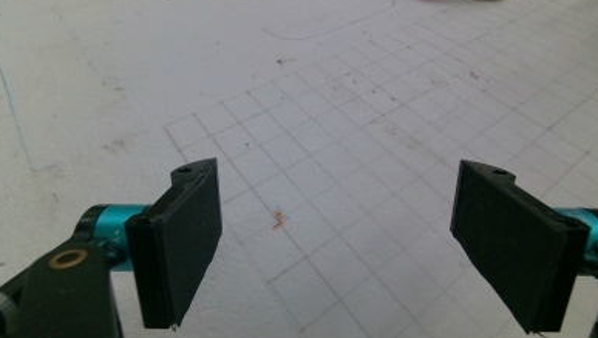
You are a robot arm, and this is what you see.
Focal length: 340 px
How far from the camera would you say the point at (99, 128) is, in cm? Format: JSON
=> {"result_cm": 20}
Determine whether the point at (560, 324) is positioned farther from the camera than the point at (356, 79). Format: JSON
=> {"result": false}
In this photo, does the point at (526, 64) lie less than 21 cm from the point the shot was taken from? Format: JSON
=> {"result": false}
